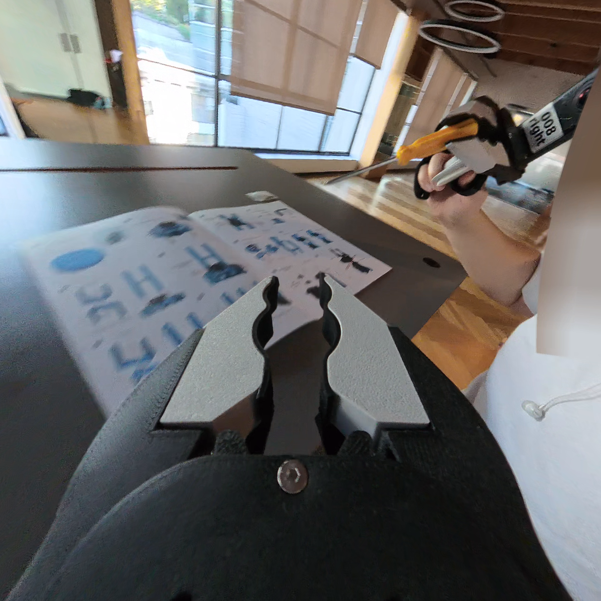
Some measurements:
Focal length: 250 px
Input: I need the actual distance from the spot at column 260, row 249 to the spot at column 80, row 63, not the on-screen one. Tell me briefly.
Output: Around 4.42 metres.
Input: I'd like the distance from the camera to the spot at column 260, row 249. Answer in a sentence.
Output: It's 0.38 metres away.
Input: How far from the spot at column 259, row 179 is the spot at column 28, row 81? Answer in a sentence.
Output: That's roughly 4.08 metres.
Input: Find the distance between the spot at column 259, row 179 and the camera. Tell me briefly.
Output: Roughly 0.63 metres from the viewpoint.
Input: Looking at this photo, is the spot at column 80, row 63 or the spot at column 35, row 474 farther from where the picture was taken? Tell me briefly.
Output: Probably the spot at column 80, row 63.
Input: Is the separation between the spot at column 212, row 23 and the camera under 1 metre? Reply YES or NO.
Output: NO
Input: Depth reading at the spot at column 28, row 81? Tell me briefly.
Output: 2.72 metres, roughly.
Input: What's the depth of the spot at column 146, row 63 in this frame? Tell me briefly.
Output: Close to 2.75 metres.
